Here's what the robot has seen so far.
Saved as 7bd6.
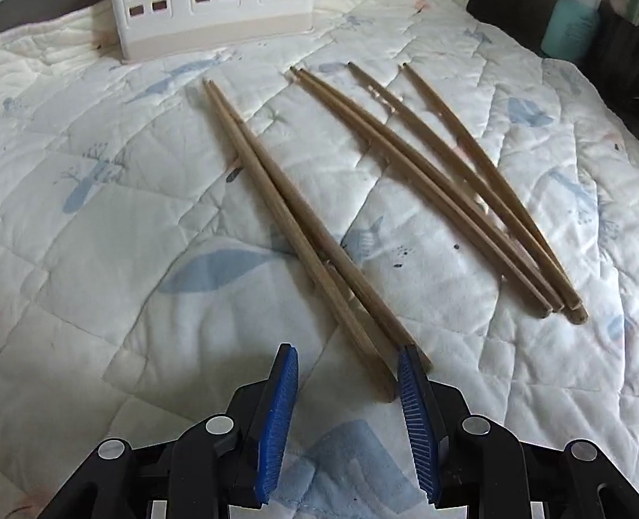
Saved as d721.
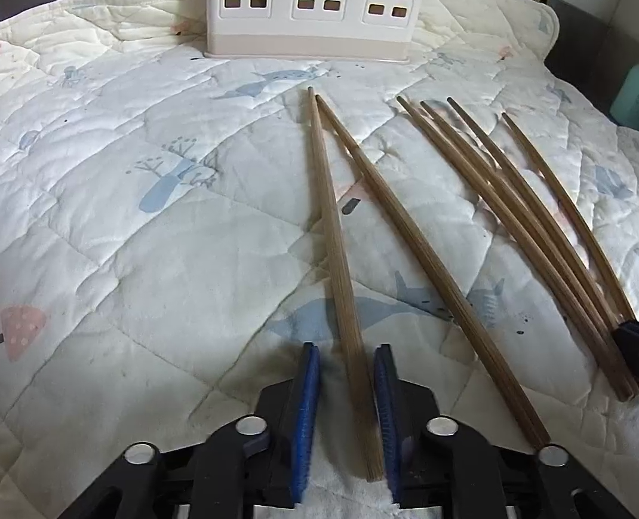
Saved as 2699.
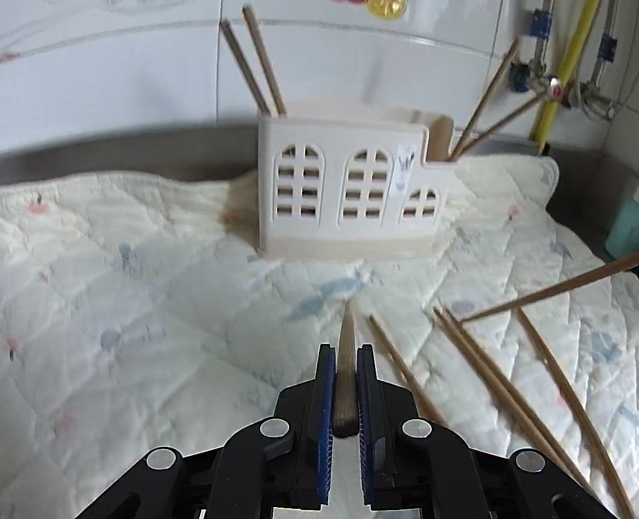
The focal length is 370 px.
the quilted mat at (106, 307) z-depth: 28.4 cm.
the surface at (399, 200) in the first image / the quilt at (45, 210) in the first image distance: 20.0 cm.
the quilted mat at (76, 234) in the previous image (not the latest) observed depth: 14.9 cm.
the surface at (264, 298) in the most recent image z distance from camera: 31.5 cm.
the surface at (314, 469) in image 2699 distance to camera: 7.1 cm.
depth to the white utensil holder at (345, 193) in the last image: 33.1 cm.
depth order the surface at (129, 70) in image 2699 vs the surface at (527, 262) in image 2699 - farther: The surface at (527, 262) in image 2699.
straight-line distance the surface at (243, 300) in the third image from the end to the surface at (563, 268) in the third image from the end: 15.3 cm.
